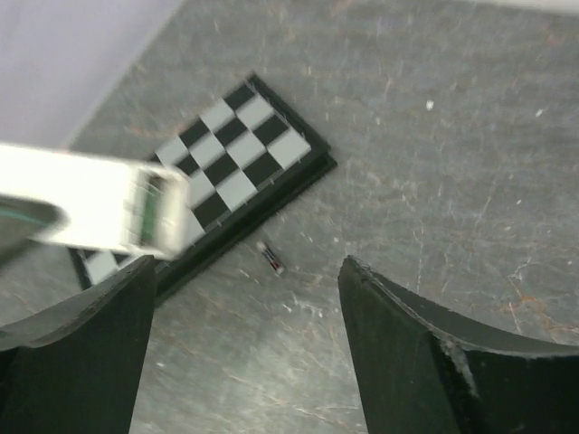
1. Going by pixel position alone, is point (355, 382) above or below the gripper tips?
below
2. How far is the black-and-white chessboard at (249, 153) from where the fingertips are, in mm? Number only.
296
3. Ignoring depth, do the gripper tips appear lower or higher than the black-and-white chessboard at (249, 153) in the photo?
lower
